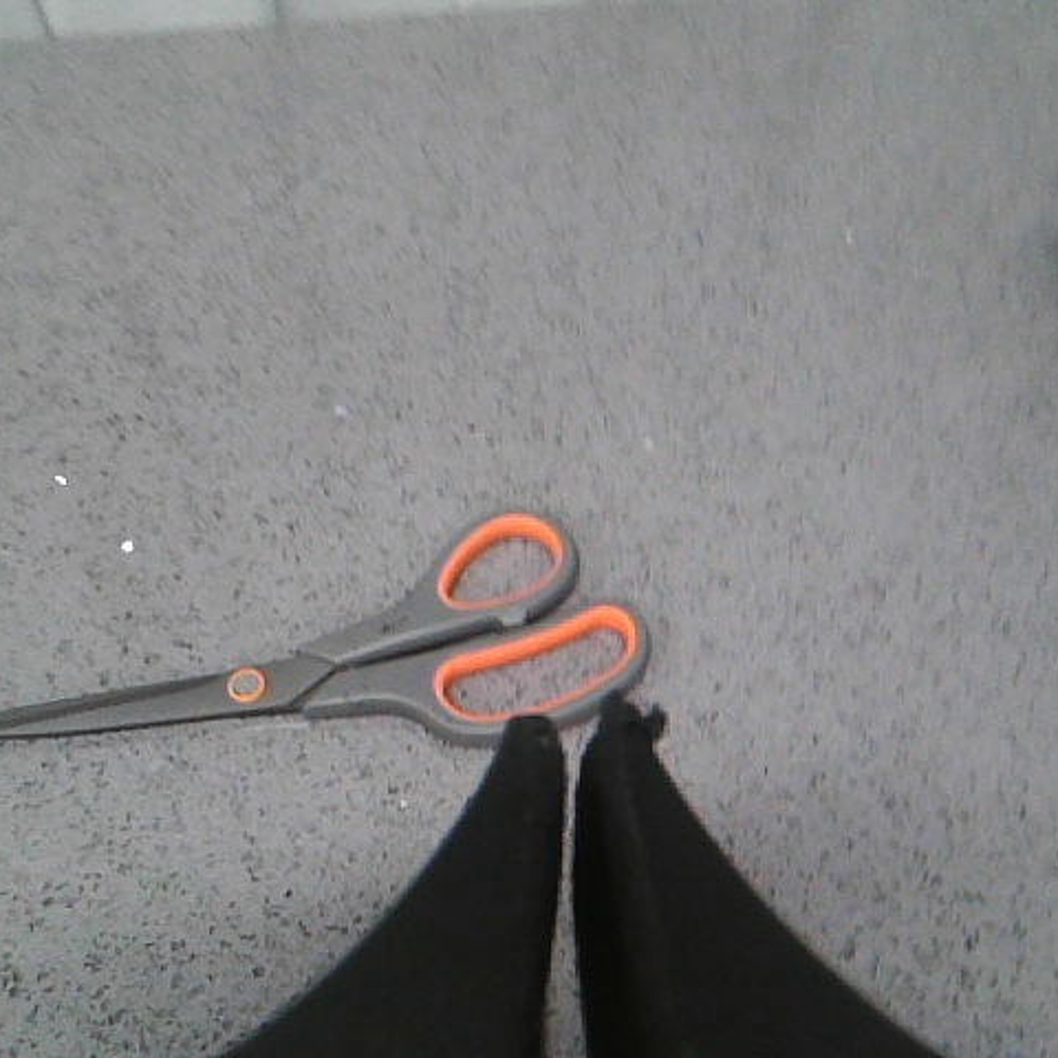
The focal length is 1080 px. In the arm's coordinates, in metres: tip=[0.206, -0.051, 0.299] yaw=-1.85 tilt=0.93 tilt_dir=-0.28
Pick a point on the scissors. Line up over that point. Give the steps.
Scissors: at (395, 662)
Spot straight below the gripper: (543, 1029)
Offset right in the image ≈ -0.049 m
Offset up in the image ≈ 0.097 m
Image right, in the arm's axes = (cos(yaw), sin(yaw)) = (cos(-1.85), sin(-1.85)) = (-0.276, -0.961)
Image up, in the arm's axes = (-sin(yaw), cos(yaw)) = (0.961, -0.276)
Move = offset right × image right + offset up × image up = -0.049 × (-0.276, -0.961) + 0.097 × (0.961, -0.276) = (0.107, 0.020) m
New position = tip + move = (0.206, -0.051) + (0.107, 0.020) = (0.313, -0.031) m
Length of the move = √(0.107² + 0.020²) = 0.109 m
Lined up before the move (within 0.02 m)? 0.109 ≥ 0.02, so no
